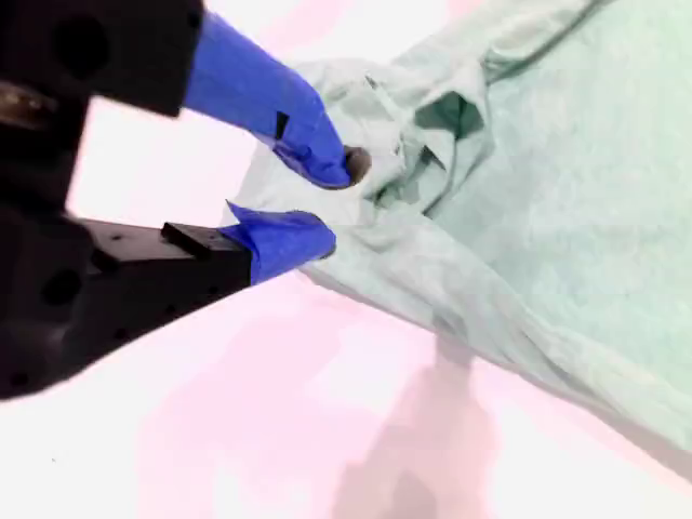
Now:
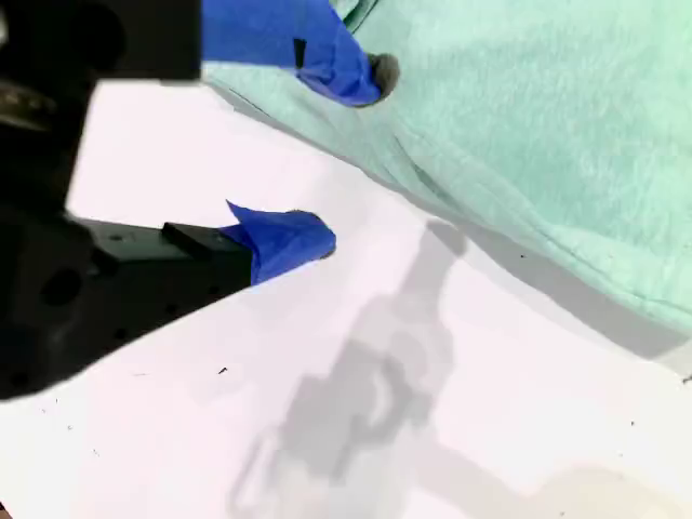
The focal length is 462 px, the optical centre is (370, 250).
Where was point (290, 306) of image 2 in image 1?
[414, 453]
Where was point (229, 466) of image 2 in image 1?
out of view
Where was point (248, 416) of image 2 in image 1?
out of view
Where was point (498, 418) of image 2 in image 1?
out of view
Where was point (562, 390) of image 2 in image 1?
out of view
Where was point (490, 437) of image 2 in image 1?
out of view
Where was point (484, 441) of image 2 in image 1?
out of view
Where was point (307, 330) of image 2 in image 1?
[440, 485]
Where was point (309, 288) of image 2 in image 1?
[435, 433]
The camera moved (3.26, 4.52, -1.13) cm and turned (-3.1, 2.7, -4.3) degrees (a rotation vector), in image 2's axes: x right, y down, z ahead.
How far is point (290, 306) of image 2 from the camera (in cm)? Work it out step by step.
Same point in image 1: (414, 453)
Lens distortion: too large to triangulate
Depth by eye ≈ 17.9 cm
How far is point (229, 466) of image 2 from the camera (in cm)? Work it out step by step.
Same point in image 1: out of view, so can't triangulate
Depth by eye ≈ 18.1 cm
